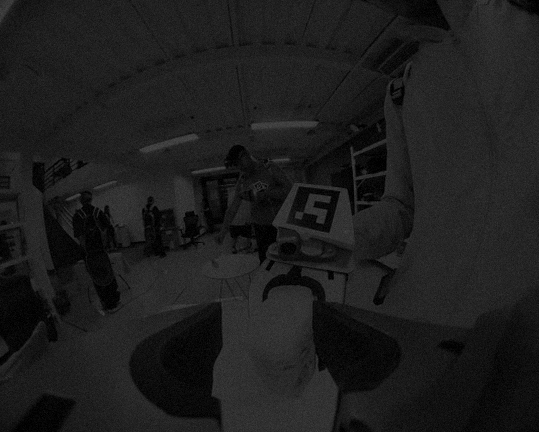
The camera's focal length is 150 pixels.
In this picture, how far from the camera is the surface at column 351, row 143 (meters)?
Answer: 3.67 m
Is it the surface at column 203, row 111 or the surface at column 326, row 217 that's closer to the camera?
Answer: The surface at column 326, row 217
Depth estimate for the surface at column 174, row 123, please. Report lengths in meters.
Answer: 2.61 m
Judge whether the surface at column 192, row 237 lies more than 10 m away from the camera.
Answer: No
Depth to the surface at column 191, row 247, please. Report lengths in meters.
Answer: 4.57 m
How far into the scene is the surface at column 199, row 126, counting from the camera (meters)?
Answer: 3.00 m
